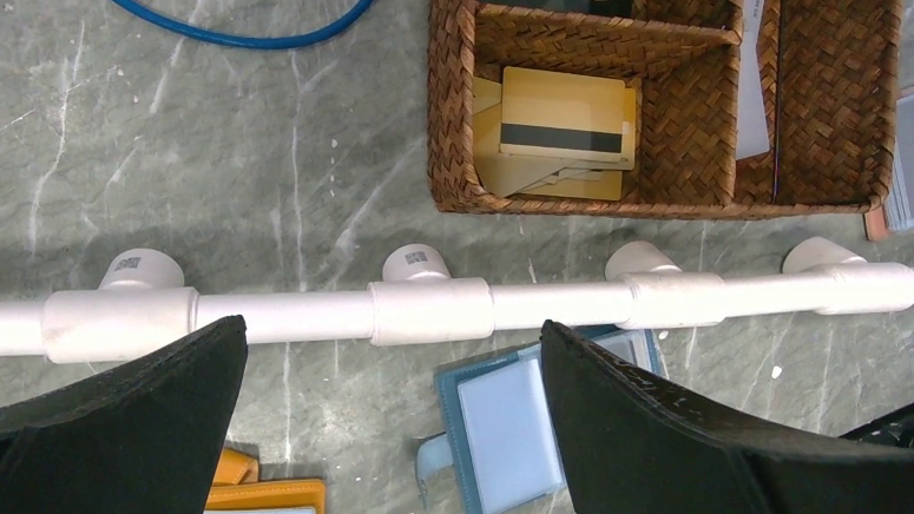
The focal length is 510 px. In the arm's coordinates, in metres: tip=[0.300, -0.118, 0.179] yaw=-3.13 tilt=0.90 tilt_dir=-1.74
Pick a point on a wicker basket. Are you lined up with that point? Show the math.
Wicker basket: pixel (669, 48)
Where the gripper would land if lowered straight down: (352, 301)
Offset right in the image ≈ 0.178 m
Offset up in the image ≈ 0.144 m
Image right, in the arm's axes = (cos(yaw), sin(yaw)) = (cos(-3.13), sin(-3.13)) = (-1.000, -0.012)
Image up, in the arm's axes = (-sin(yaw), cos(yaw)) = (0.012, -1.000)
Move = offset right · image right + offset up · image up = 0.178 · (-1.000, -0.012) + 0.144 · (0.012, -1.000) = (-0.176, -0.146) m
Goal = tip + move = (0.300, -0.118) + (-0.176, -0.146) = (0.124, -0.264) m
Length of the move = √((-0.176)² + (-0.146)²) = 0.229 m
Lined up (within 0.02 m)? 0.229 ≥ 0.02, so no
